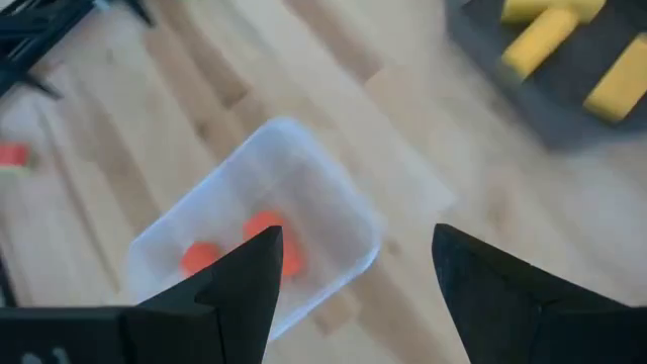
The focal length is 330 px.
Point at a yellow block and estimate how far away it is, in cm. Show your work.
Location: (542, 36)
Edge pixels: (529, 27), (553, 51)
Apparent span = √((553 − 529)² + (51 − 27)²) = 34 px
Physical span ≈ 2.9 cm
Depth = focal length × physical span / apparent span = 330 × 2.9 / 34 = 28.1 cm
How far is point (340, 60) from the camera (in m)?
0.351
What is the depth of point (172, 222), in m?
0.292
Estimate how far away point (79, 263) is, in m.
0.398
